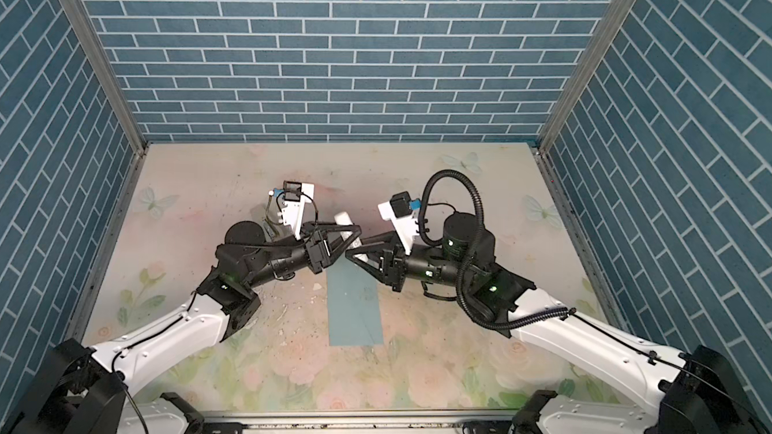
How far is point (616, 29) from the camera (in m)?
0.979
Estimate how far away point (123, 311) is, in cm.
91.5
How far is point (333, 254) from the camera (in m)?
0.680
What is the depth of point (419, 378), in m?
0.832
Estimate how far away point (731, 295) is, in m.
0.697
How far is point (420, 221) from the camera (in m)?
0.664
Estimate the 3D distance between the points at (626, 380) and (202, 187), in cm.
96.6
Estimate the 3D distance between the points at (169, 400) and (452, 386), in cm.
51.8
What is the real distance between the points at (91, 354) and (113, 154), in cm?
81.0
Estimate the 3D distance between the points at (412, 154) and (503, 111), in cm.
27.9
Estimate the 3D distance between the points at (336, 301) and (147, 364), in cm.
50.5
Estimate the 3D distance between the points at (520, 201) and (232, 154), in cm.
79.9
